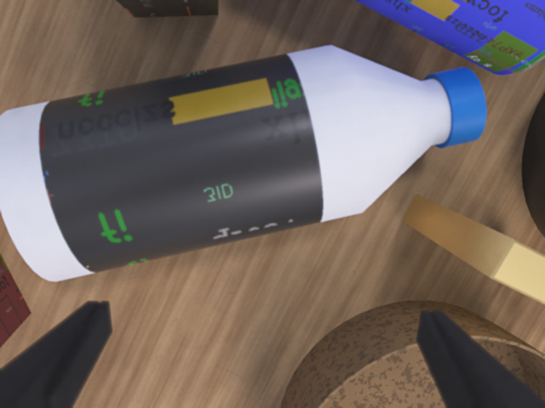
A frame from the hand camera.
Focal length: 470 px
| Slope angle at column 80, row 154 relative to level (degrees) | 25° |
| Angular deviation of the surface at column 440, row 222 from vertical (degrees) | 0° |
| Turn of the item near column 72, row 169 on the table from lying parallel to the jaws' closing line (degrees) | 13° |
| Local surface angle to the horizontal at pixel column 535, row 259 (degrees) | 0° |
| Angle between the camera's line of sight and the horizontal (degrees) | 76° |
